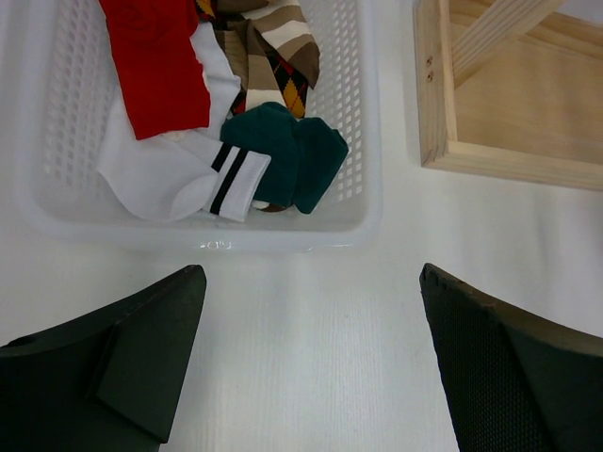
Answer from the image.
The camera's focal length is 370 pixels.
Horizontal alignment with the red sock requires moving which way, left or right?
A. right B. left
B. left
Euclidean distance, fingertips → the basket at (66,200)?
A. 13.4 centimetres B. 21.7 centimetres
B. 21.7 centimetres
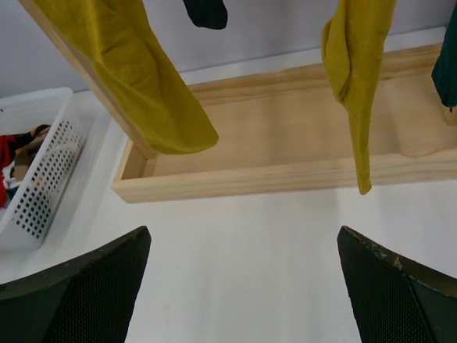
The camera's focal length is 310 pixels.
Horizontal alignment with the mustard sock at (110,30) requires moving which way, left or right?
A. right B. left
B. left
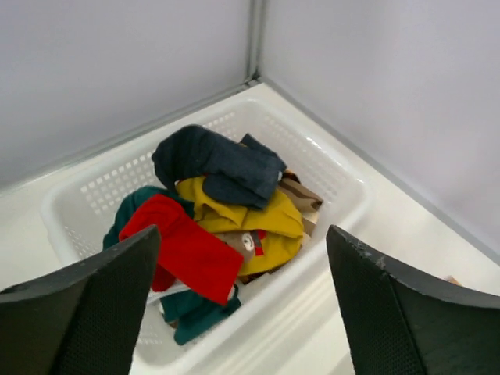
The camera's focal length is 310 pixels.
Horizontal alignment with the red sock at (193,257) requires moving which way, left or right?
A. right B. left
B. left
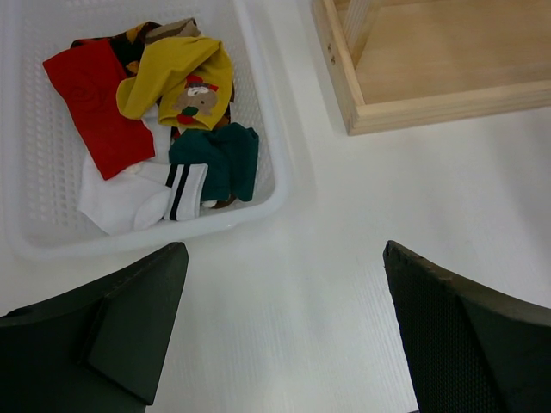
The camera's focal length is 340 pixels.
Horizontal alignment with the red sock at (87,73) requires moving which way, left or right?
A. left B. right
A. left
